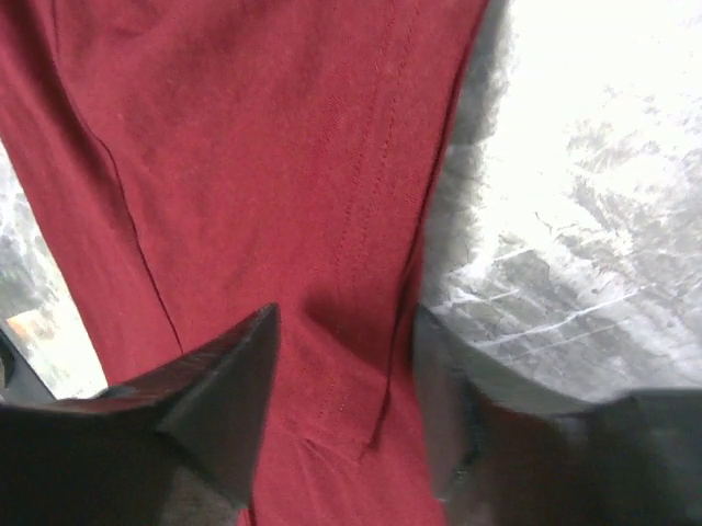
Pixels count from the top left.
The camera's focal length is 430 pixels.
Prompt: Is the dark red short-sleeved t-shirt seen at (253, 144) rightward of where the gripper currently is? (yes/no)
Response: no

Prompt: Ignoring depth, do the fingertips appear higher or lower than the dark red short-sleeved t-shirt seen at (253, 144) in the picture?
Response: lower

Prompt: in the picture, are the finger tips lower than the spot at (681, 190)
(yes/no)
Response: yes

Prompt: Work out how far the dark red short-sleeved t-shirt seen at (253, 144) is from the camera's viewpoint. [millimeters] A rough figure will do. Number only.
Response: 154

